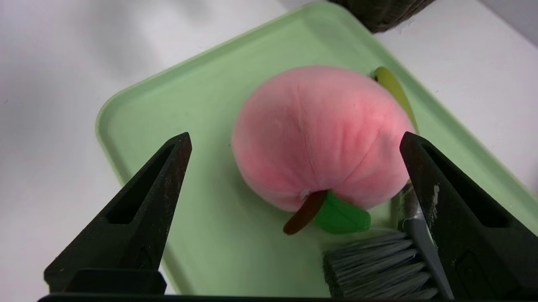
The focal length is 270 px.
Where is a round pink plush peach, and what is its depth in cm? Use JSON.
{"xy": [322, 126], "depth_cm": 15.2}
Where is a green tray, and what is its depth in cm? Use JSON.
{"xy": [232, 256], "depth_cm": 20.1}
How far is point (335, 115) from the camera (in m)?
0.154
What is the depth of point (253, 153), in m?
0.164
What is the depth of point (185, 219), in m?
0.209
